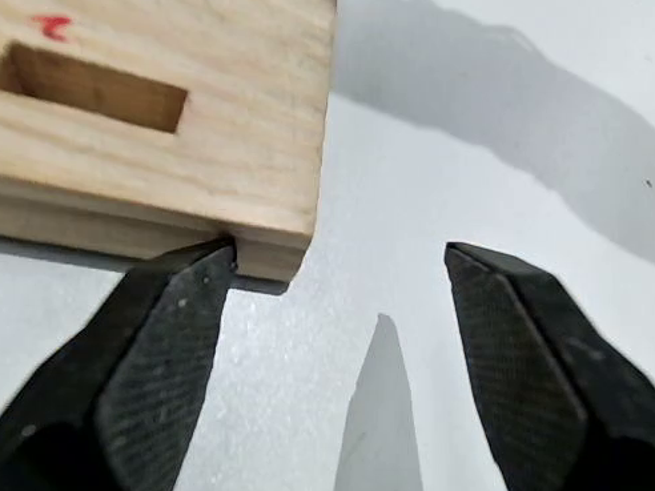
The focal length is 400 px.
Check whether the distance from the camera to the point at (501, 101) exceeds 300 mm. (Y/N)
N
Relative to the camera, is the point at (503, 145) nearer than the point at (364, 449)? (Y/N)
N
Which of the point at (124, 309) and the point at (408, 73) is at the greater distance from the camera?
It would be the point at (408, 73).
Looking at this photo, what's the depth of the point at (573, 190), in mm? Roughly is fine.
173 mm or so.
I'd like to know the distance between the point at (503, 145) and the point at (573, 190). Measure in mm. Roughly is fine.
Just about 38 mm.
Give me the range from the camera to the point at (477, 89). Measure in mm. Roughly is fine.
Roughly 176 mm from the viewpoint.
